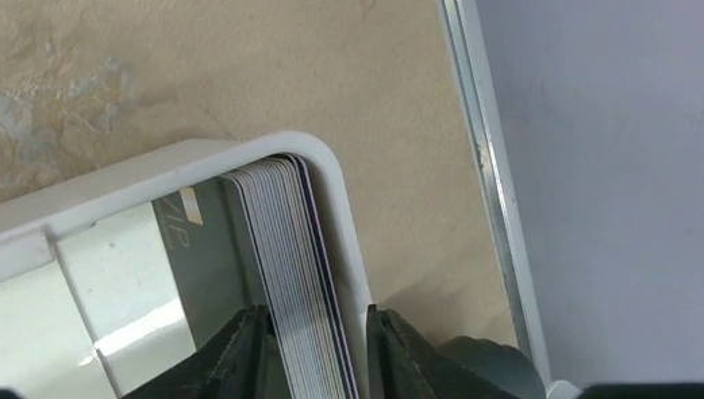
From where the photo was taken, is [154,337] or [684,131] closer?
[154,337]

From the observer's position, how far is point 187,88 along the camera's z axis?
0.601 ft

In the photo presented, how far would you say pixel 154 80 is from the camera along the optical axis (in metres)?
0.177

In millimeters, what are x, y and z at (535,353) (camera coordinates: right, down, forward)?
(100, 84, 327)

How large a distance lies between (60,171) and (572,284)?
0.841ft

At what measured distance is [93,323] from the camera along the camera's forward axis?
17.9cm

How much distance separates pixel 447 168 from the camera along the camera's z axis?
24.7 centimetres

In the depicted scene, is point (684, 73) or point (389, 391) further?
point (684, 73)

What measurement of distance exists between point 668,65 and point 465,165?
0.278 ft

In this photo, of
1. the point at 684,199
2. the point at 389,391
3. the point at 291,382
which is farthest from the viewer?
the point at 684,199

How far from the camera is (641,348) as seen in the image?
11.66 inches

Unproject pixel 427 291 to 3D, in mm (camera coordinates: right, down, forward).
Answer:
(32, 39, 253)

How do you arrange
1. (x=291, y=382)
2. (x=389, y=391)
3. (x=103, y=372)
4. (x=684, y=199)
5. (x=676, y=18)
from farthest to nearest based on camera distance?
(x=684, y=199) > (x=676, y=18) > (x=103, y=372) > (x=291, y=382) > (x=389, y=391)

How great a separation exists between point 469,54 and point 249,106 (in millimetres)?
107

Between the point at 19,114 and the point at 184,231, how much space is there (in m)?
0.056

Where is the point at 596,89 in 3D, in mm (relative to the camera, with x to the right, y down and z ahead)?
(104, -47, 254)

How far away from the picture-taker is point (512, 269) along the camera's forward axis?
295mm

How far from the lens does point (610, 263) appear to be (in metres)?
0.291

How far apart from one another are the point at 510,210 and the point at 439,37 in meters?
0.102

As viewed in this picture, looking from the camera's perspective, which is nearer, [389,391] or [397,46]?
[389,391]

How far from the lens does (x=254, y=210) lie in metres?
0.139

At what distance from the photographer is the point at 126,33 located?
17.0 centimetres

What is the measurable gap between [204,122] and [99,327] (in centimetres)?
7.3
